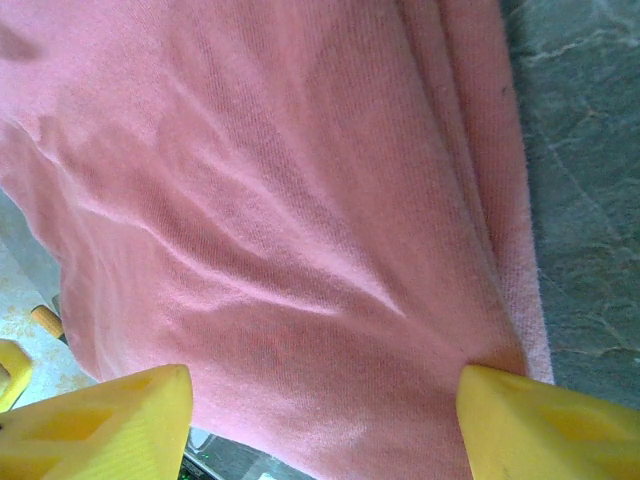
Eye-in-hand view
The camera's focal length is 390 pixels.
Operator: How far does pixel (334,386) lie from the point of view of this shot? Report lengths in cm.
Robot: Estimated at 12.4 centimeters.
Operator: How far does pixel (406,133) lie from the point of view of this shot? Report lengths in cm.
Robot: Estimated at 8.0 centimeters.
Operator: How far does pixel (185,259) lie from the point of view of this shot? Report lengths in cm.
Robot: Estimated at 15.2 centimeters.
